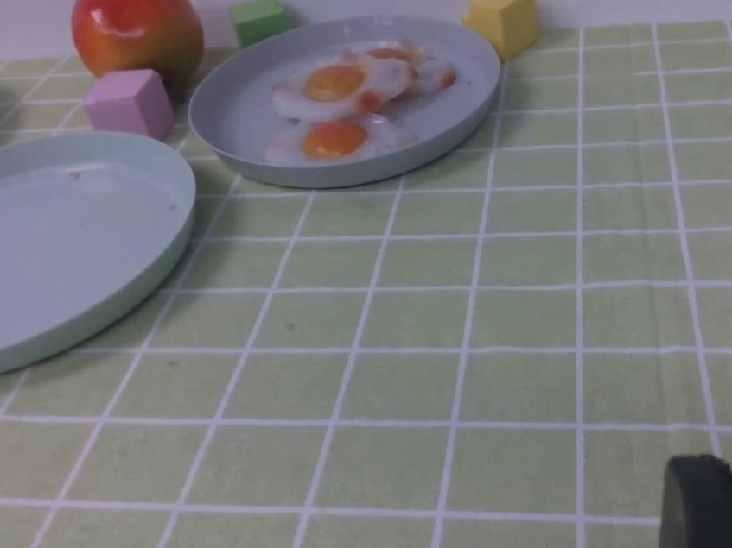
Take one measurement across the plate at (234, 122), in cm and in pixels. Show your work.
Actual size ≈ 18.3 cm
Edge pixels: (191, 124), (498, 82)
Size in the image = sqrt((498 - 191)^2 + (124 - 82)^2) = 310 px
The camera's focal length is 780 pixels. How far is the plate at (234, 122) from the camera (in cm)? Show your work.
Distance = focal length * actual size / size in the image = 780 * 18.3 / 310 = 46.0 cm
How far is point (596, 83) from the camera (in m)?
0.480
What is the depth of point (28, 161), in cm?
45.8
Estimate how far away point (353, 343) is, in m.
0.338
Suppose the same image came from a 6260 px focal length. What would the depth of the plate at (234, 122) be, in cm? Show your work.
Distance = focal length * actual size / size in the image = 6260 * 18.3 / 310 = 369.5 cm
